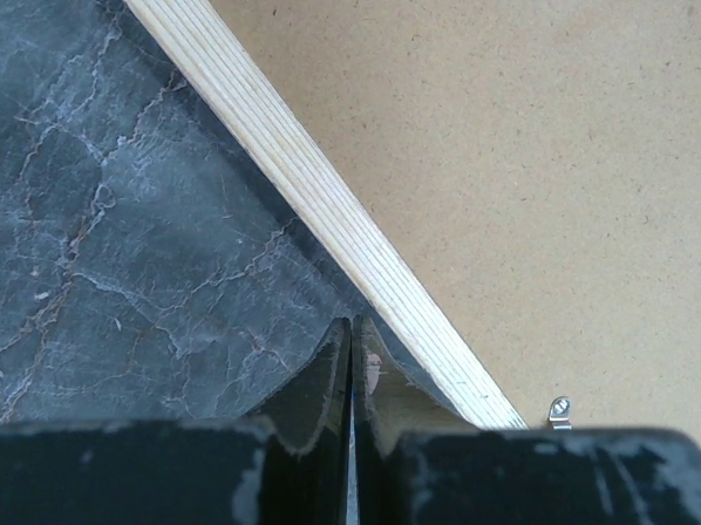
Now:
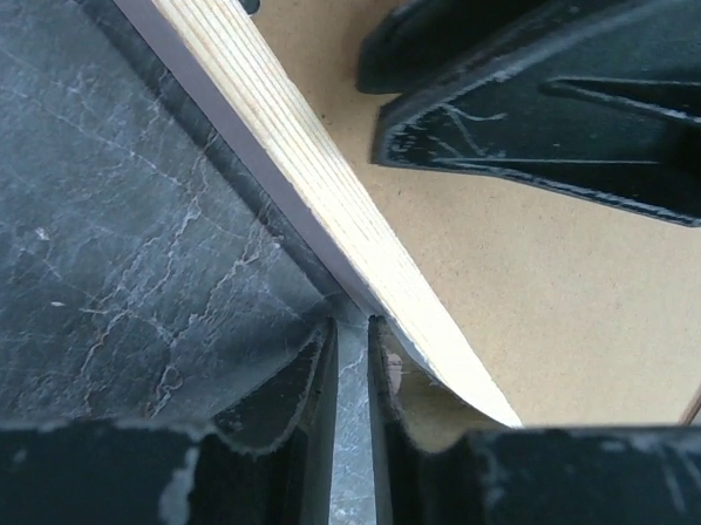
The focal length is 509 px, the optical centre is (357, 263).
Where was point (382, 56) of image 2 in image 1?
moved
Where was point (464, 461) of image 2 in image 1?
on the gripper
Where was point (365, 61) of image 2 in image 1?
moved
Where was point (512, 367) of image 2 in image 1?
[511, 250]
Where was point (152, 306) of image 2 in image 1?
[80, 123]
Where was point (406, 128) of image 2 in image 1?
moved
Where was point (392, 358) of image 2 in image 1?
on the gripper
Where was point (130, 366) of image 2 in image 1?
[64, 177]
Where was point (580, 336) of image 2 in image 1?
[622, 229]
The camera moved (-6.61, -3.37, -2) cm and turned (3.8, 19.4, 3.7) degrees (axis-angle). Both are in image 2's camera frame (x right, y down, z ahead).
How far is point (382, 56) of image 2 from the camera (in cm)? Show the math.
Same point in image 1: it moved, so can't triangulate
Depth by eye ≈ 12.1 cm
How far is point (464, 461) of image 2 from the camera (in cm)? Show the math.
Same point in image 1: it moves with the camera, so can't triangulate
Depth by eye ≈ 3.7 cm
